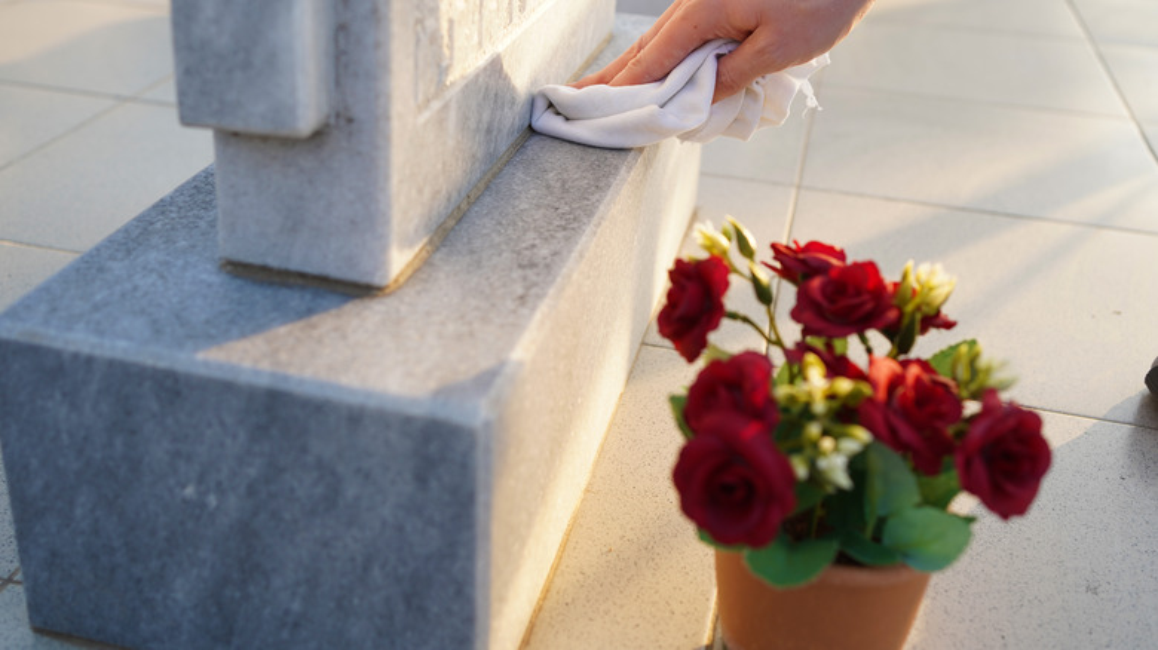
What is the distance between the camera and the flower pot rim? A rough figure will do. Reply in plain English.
The photo places the flower pot rim at a depth of 1.04 m.
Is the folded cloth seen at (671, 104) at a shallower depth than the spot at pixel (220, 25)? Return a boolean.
false
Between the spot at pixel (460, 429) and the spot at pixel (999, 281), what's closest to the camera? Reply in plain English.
Checking the spot at pixel (460, 429) against the spot at pixel (999, 281), the one with less depth is the spot at pixel (460, 429).
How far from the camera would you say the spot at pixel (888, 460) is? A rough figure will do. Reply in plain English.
From where the picture was taken, the spot at pixel (888, 460) is about 1.01 m away.
